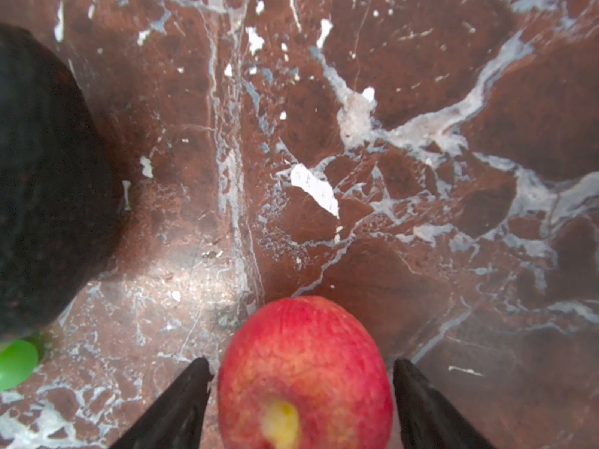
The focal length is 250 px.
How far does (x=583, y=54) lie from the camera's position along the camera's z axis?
0.10 metres

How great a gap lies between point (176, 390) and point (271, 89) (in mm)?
106

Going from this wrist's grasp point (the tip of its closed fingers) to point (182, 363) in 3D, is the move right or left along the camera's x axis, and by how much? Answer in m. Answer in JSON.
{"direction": "left", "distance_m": 0.054}

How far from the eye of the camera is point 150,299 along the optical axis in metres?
0.12

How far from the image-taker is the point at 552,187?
0.11 metres

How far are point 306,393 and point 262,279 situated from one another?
0.05m

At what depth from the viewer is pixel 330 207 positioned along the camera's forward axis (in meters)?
0.11

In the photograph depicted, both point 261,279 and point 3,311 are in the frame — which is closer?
point 3,311

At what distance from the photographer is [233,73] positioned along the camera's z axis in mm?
105

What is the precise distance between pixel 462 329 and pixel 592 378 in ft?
0.21

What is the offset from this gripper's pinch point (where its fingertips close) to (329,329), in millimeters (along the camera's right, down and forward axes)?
(11, -21, -17)

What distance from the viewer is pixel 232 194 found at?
0.11 metres

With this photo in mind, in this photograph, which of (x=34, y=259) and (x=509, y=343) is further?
(x=509, y=343)

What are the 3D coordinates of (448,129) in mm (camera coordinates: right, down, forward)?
(62, -37, 106)

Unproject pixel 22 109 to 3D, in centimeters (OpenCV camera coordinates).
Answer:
(-7.5, -2.9, 6.8)

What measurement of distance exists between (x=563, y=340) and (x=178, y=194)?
7.26 inches

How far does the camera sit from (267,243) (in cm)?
11.3

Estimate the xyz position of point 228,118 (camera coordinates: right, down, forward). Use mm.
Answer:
(-30, -42, 107)

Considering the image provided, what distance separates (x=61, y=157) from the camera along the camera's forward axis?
0.252ft

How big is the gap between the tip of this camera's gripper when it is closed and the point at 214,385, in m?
0.04

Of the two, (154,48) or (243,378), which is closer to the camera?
(243,378)

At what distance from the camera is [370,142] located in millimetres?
107

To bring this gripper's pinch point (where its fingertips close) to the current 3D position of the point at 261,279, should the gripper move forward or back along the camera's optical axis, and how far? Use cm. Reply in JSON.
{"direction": "forward", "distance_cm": 2.1}

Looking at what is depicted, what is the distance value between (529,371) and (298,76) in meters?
0.16

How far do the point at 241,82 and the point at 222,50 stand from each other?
1.4 cm
